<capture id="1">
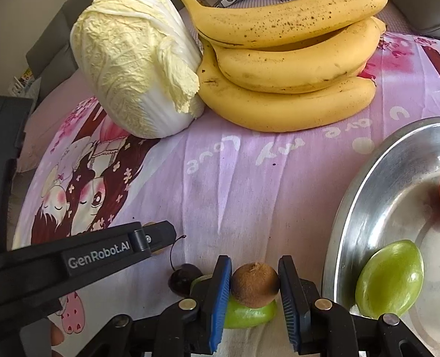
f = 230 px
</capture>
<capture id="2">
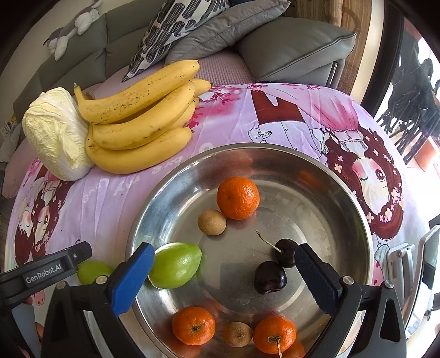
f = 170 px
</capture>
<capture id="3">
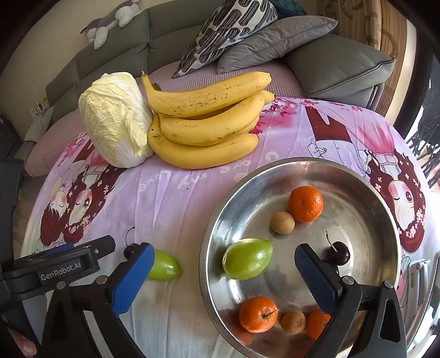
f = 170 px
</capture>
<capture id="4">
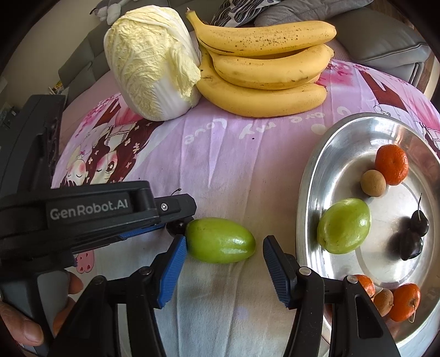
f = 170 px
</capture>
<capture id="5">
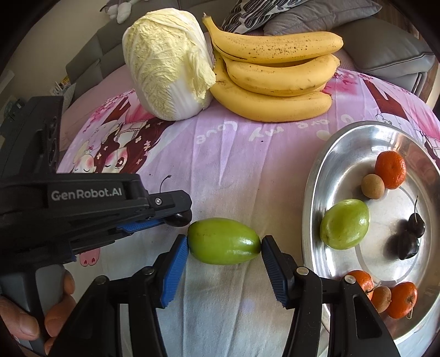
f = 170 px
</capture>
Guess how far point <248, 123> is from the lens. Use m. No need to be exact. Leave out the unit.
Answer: 0.20
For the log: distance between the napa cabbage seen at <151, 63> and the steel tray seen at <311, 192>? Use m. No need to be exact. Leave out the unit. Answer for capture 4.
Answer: 0.19
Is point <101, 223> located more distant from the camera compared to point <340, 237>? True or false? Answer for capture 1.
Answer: true
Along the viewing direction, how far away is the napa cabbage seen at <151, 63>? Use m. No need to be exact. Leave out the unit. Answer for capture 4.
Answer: 0.12
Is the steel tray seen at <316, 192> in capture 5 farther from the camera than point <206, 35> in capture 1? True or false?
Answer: false
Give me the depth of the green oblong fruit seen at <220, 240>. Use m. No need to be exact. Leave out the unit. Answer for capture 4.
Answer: 0.11
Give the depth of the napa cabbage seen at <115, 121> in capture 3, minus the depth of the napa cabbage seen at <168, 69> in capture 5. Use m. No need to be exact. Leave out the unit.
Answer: 0.04
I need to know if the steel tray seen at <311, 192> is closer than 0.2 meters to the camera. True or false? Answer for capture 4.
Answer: true
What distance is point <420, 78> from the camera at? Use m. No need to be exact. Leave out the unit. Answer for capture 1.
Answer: 0.16
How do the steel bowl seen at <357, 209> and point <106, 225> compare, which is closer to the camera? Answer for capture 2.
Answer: steel bowl seen at <357, 209>
